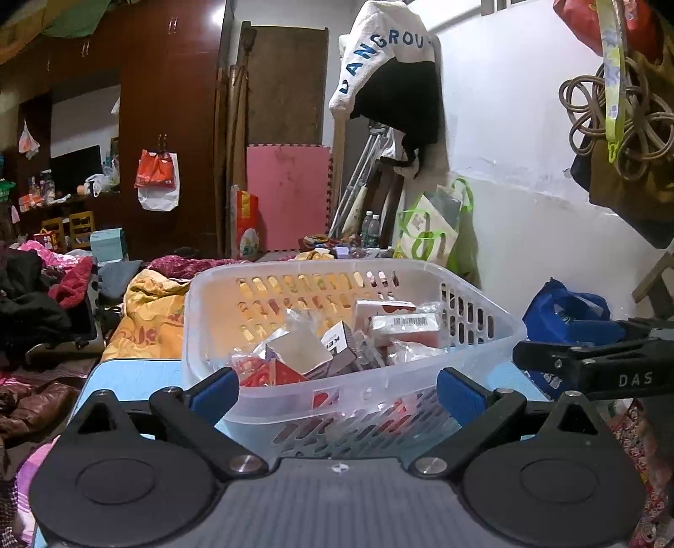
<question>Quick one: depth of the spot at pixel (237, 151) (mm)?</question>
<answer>Roughly 2290 mm from the viewpoint.</answer>
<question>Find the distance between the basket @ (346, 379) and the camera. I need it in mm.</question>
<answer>Around 174 mm.</answer>
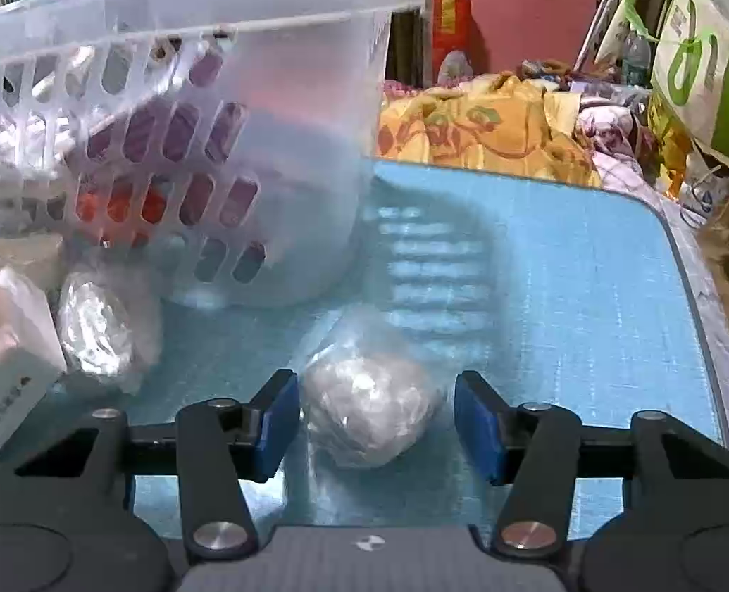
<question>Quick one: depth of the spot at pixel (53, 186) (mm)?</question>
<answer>Roughly 181 mm from the viewpoint.</answer>
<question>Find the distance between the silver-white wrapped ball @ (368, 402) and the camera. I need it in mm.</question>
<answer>Around 130 mm.</answer>
